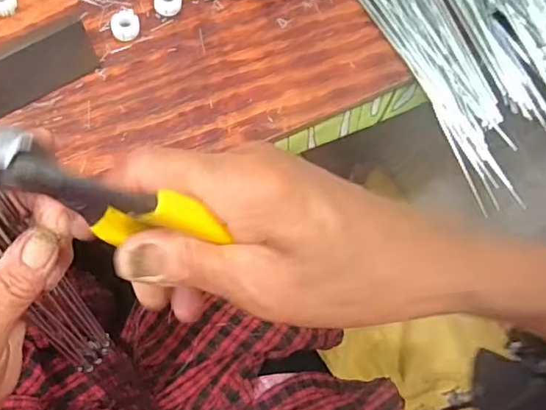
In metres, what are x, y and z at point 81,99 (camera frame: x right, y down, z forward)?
(-0.147, -0.081, 0.395)

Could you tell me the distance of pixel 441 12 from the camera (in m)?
0.47

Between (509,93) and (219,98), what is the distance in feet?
0.72

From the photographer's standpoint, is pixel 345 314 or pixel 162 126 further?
pixel 162 126

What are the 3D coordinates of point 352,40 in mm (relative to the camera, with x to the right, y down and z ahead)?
(57, -129, 458)

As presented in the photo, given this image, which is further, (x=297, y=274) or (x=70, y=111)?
(x=70, y=111)

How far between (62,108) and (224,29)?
142 millimetres

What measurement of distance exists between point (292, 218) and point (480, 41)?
33.3 centimetres

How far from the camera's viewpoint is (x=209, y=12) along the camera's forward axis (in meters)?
0.44

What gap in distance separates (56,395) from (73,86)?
276mm

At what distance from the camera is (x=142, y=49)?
41.5 cm

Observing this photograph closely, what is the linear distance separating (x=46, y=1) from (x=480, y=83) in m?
0.34

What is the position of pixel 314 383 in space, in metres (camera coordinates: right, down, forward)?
(0.033, 0.163, 0.512)

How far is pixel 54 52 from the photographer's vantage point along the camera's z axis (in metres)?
0.39

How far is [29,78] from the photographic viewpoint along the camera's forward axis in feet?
1.25

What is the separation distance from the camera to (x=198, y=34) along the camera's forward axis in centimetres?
42.9

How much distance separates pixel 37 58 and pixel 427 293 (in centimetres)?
31.6

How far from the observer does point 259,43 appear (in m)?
0.44

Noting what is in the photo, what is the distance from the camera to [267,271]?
0.21 meters

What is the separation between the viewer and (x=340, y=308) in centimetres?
21.1
